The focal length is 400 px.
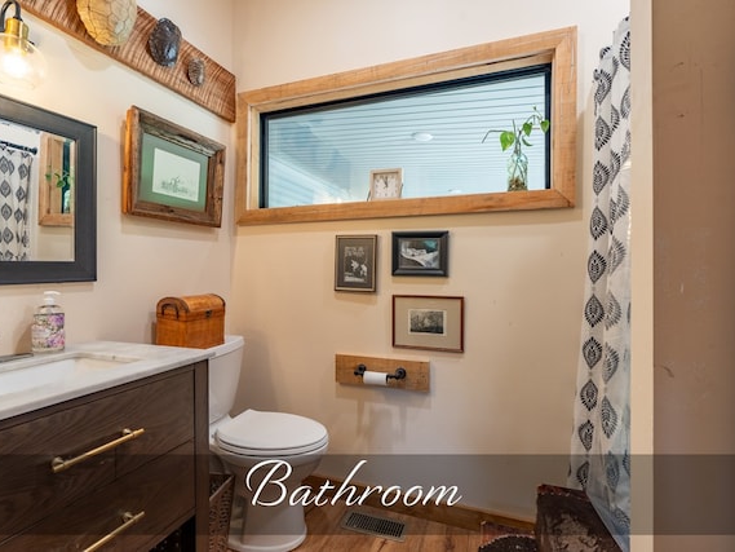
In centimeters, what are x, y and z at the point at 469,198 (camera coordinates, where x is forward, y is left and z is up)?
(170, -43, 33)

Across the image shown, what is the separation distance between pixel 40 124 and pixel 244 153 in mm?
960

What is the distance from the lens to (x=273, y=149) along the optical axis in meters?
2.19

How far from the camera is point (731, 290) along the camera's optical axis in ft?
1.74

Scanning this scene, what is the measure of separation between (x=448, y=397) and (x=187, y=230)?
55.8 inches

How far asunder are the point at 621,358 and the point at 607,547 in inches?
20.0

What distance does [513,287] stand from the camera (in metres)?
1.66

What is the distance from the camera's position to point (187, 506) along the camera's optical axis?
3.65ft

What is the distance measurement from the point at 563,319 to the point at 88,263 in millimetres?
1792

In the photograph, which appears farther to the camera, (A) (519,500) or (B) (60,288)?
(A) (519,500)

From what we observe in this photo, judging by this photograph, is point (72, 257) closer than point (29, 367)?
No

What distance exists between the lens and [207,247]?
6.37 ft

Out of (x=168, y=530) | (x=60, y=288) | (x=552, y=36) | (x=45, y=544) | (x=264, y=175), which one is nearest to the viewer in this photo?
(x=45, y=544)

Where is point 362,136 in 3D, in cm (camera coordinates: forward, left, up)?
(203, 3, 72)

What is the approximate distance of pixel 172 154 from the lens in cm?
170

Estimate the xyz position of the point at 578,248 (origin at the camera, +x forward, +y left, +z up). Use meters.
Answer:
(1.58, -0.82, 0.11)

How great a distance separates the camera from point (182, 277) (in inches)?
70.8

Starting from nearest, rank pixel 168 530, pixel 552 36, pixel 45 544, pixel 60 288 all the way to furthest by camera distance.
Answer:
1. pixel 45 544
2. pixel 168 530
3. pixel 60 288
4. pixel 552 36

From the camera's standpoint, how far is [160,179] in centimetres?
164

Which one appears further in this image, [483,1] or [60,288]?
[483,1]

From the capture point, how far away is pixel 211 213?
1.92 meters

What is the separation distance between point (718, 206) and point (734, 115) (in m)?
0.12

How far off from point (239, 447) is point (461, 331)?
100cm
